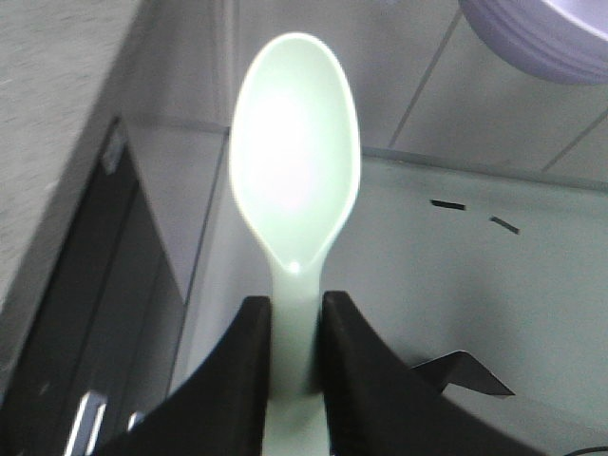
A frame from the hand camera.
Question: Of the two, point (34, 76) and point (273, 122), which one is farther back?
1) point (273, 122) 2) point (34, 76)
Answer: 2

Question: Straight-line distance, point (542, 288) to point (34, 76)?
1) 3.07 m 2) 0.89 m 3) 1.35 m 4) 2.03 m
Answer: 3

Question: which is nearer, point (493, 291) or point (373, 396)
1) point (493, 291) 2) point (373, 396)
Answer: 2

Question: Looking at this photo, what's the depth of point (561, 225)?
1) 2.78 m 2) 1.42 m 3) 5.45 m 4) 0.72 m
Answer: 2

Question: Estimate the distance that separates point (551, 377) and point (373, 396).
1) 0.89 m 2) 1.36 m
Answer: 2

Question: Quick one: depth of point (542, 288)?
1) 1.31 m 2) 1.94 m
Answer: 1

Question: Where along the depth axis is point (551, 377), counting from the camera?
1) 1.20 m 2) 0.59 m
Answer: 1

Question: Q: distance between point (561, 225) and point (493, 291)?
1) 0.07 m 2) 0.34 m 3) 0.11 m 4) 0.20 m
Answer: 2

